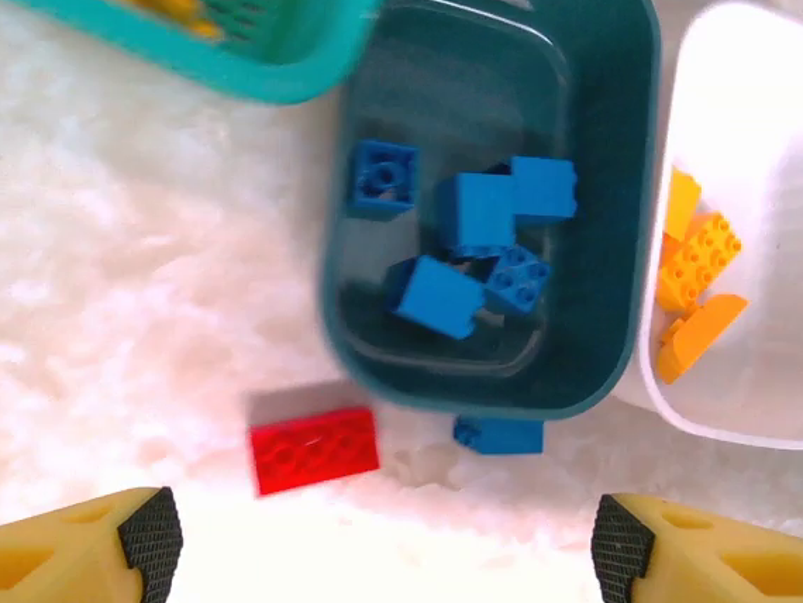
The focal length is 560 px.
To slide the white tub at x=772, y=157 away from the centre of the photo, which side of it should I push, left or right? left
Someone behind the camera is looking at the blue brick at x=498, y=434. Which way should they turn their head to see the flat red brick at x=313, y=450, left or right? left
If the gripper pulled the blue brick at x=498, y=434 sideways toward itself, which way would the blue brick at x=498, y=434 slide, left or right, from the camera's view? left
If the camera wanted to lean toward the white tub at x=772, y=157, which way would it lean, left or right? right
